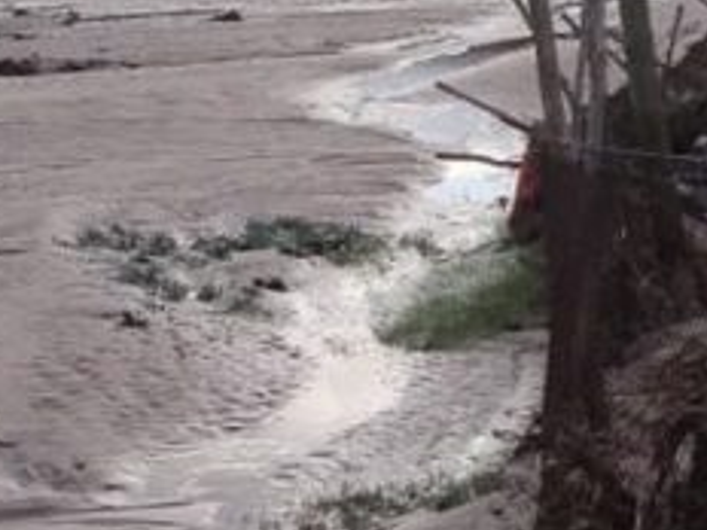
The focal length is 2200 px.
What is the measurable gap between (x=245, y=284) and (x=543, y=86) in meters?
4.64

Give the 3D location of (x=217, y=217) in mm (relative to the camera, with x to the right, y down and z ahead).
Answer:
(-872, -305, 14272)

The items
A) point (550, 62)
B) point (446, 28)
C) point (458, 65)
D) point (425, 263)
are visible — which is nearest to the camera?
point (550, 62)

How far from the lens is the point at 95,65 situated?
24172 millimetres

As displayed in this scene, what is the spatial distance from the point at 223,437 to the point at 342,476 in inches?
34.3

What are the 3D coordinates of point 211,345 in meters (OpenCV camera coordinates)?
(-0.69, 0.39, 10.81)

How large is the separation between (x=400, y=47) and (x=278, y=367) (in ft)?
50.2

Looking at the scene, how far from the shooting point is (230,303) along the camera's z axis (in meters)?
11.7

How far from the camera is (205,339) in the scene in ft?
35.8

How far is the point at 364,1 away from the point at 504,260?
69.0ft

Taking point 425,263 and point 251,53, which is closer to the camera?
point 425,263

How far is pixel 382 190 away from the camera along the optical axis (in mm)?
15474

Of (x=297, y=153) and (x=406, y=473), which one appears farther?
(x=297, y=153)

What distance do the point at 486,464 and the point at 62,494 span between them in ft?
5.35

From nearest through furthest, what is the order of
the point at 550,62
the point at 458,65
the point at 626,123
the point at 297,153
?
the point at 550,62 → the point at 626,123 → the point at 297,153 → the point at 458,65

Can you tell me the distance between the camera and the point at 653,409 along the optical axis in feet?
19.4

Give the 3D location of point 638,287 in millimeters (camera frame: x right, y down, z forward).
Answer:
(941, 76, 7222)

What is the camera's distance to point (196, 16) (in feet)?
99.3

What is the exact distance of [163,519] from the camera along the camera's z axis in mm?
8274

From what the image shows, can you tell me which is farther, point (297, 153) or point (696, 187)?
point (297, 153)

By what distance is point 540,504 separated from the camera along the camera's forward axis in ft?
20.5

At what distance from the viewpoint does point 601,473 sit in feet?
19.2

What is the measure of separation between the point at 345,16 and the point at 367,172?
45.7 feet
